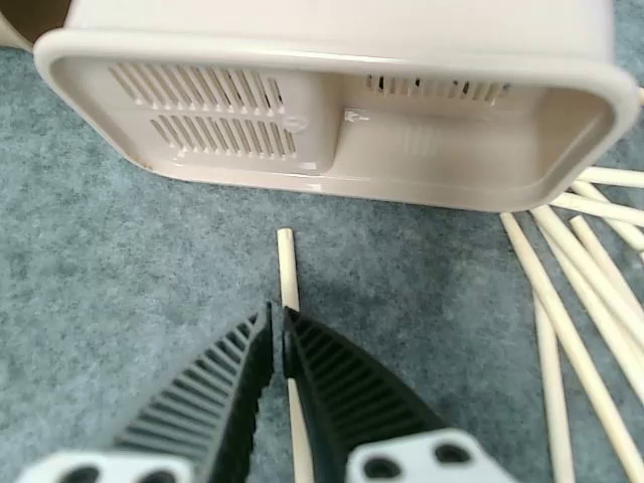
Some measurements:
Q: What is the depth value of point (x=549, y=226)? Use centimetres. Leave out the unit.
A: 15.6
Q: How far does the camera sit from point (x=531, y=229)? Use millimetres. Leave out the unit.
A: 161
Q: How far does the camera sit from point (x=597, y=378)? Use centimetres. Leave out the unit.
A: 14.3
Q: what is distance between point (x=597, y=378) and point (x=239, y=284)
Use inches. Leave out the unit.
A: 4.7
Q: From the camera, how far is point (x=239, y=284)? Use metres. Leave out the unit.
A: 0.158
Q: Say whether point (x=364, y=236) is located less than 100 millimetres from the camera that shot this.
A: No
